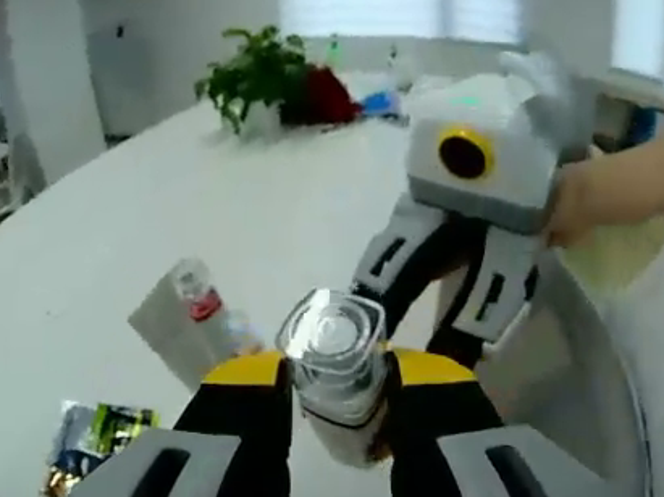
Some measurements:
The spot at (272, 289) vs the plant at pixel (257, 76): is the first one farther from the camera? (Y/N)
N

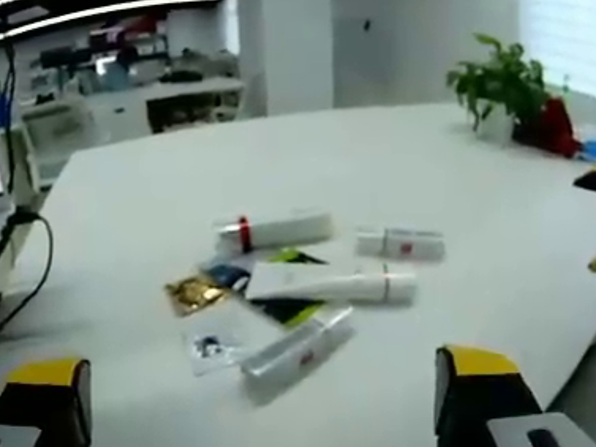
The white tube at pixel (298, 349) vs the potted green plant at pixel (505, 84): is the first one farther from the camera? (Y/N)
N

